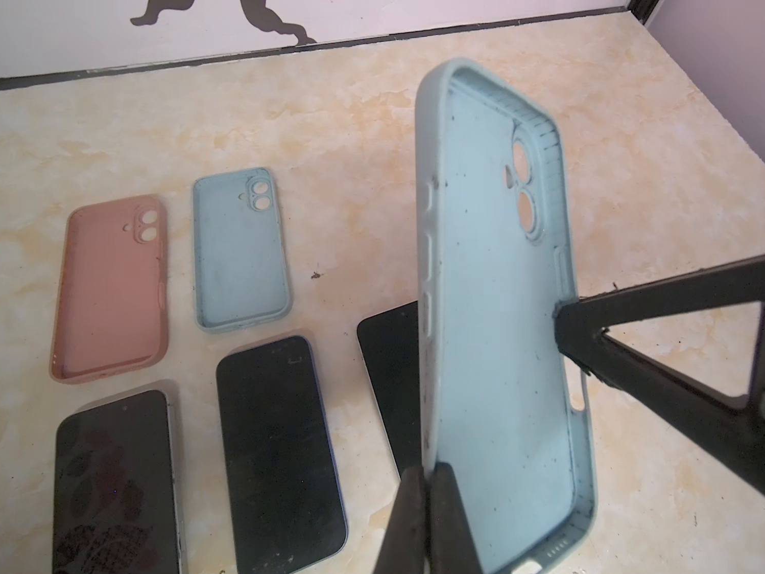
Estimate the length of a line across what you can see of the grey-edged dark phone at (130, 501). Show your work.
Actual size ≈ 7.6 cm
Edges: (53, 501), (176, 501)
Size in the image = 176 − 53 = 123 px
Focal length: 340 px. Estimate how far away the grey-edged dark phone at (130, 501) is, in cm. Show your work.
Distance from the camera = focal length × actual size / size in the image = 340 × 7.6 / 123 = 21.0 cm
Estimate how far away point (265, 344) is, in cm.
27.2
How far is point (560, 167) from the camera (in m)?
0.14
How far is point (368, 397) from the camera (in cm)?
27.5
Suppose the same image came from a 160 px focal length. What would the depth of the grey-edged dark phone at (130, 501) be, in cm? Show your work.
Distance from the camera = focal length × actual size / size in the image = 160 × 7.6 / 123 = 9.9 cm
